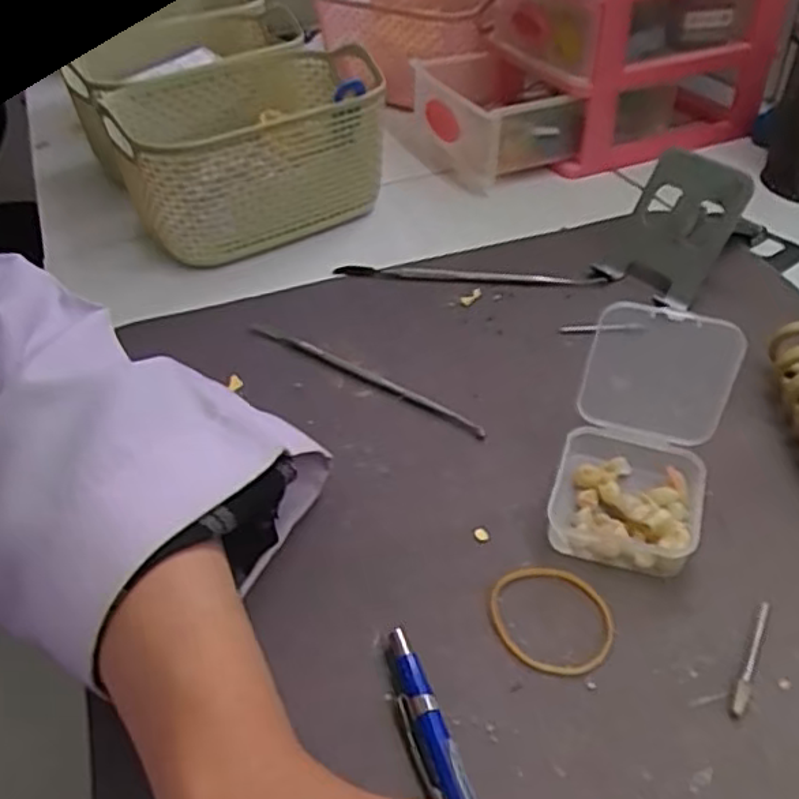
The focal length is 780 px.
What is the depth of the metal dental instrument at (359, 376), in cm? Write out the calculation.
Edge pixels: (257, 327), (484, 434)
Real size parallel to the image plane ≈ 12.5 cm
Size in the image = √((484 - 257)² + (434 - 327)²) = 251 px
Depth = focal length · real size / size in the image = 780 · 12.5 / 251 = 38.8 cm
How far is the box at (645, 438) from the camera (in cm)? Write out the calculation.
Edge pixels: (675, 309), (612, 567)
Real size parallel to the image plane ≈ 10.2 cm
Size in the image = √((675 - 612)² + (567 - 309)²) = 266 px
Depth = focal length · real size / size in the image = 780 · 10.2 / 266 = 29.9 cm
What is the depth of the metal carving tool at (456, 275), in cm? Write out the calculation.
Edge pixels: (333, 273), (611, 277)
Real size parallel to the image plane ≈ 16.4 cm
Size in the image = √((611 - 333)² + (277 - 273)²) = 278 px
Depth = focal length · real size / size in the image = 780 · 16.4 / 278 = 46.0 cm
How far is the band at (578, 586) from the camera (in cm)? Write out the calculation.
Edge pixels: (490, 621), (614, 621)
Real size parallel to the image plane ≈ 4.5 cm
Size in the image = 614 - 490 = 124 px
Depth = focal length · real size / size in the image = 780 · 4.5 / 124 = 28.3 cm
